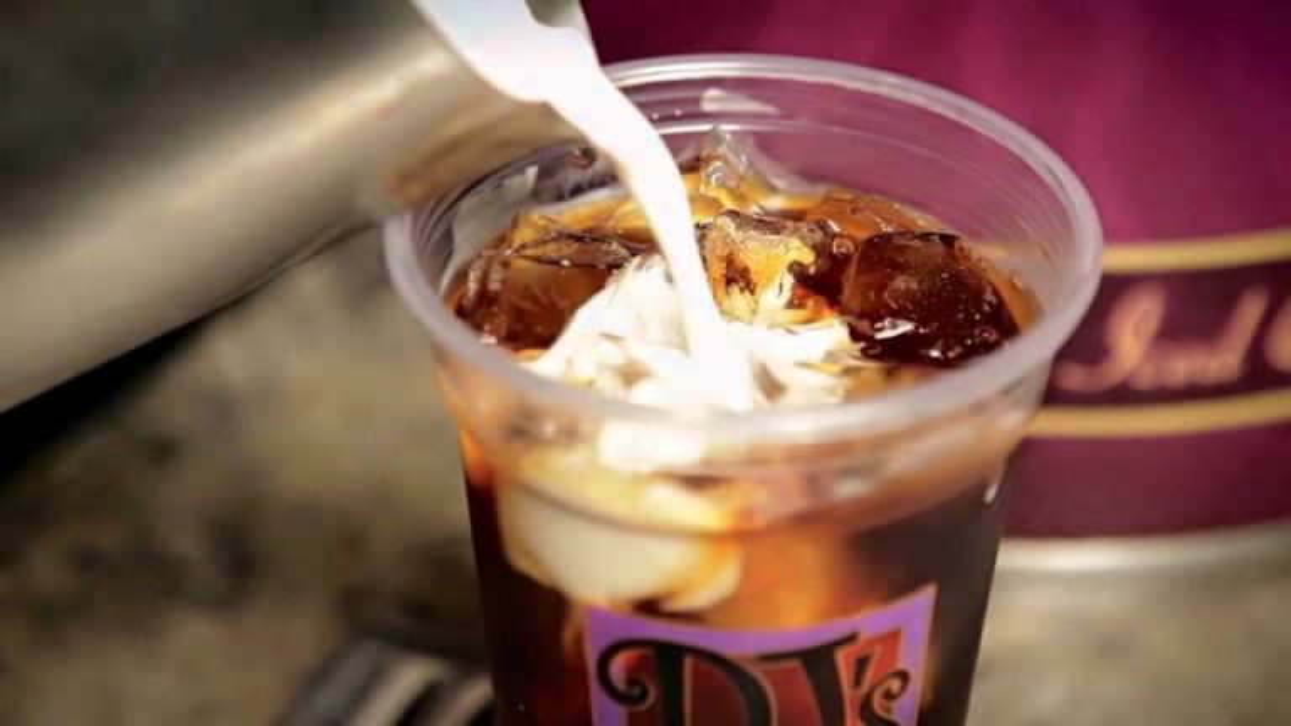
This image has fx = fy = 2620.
**Question:** For the brown ice cube seen at (x=918, y=299) and the spot at (x=1261, y=476), which is farther from the camera?
**Answer:** spot at (x=1261, y=476)

**Question:** Compare the spot at (x=1268, y=397) with the spot at (x=42, y=343): which one is closer to the camera?
**Answer:** spot at (x=42, y=343)

**Question:** How far off is the spot at (x=1197, y=426) from whoever took this picture? (in cm)
**Answer:** 39.9

**Question:** how far is the spot at (x=1197, y=426) from the brown ice cube seen at (x=918, y=299) in real life
(in cm)
**Answer:** 7.0

